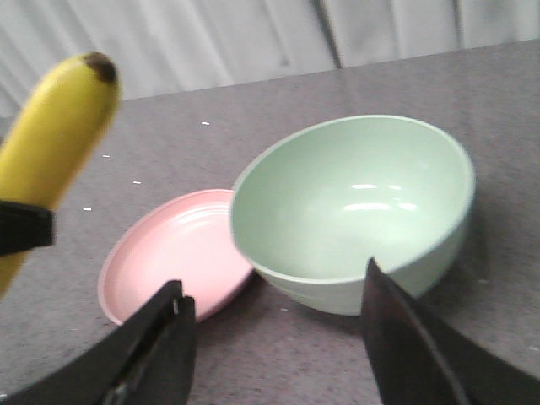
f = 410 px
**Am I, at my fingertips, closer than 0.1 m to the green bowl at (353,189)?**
No.

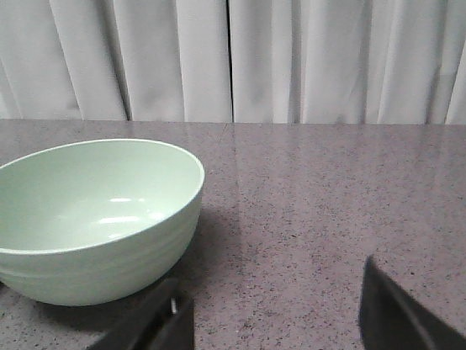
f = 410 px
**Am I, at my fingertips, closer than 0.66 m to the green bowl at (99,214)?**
Yes.

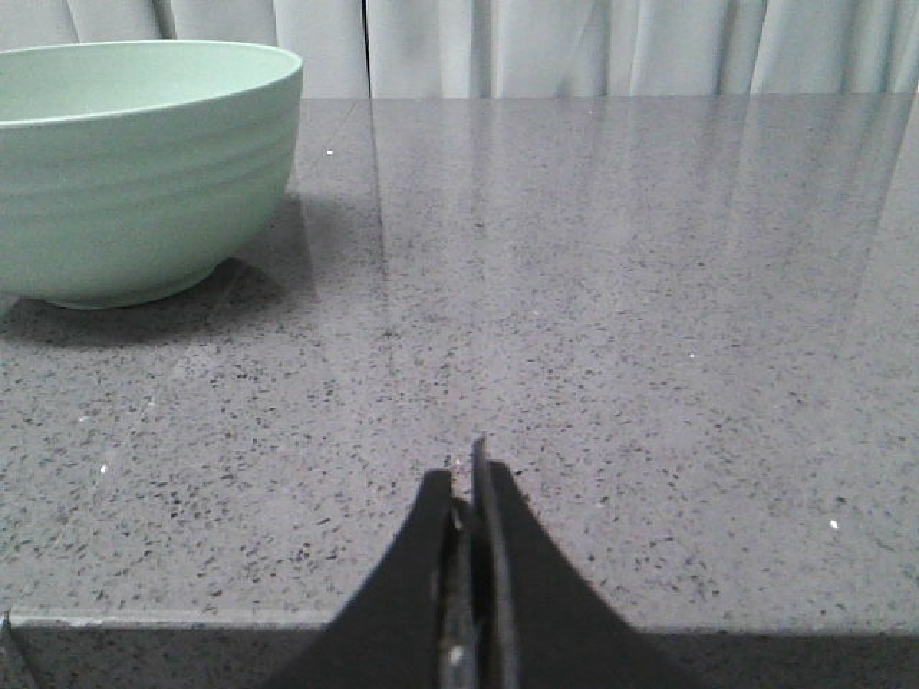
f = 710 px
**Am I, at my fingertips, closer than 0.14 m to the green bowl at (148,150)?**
No.

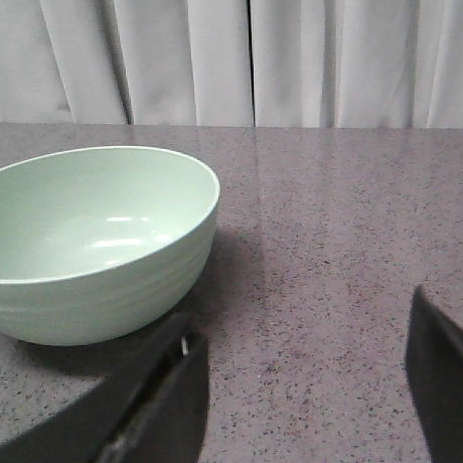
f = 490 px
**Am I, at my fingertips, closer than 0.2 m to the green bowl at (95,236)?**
No.

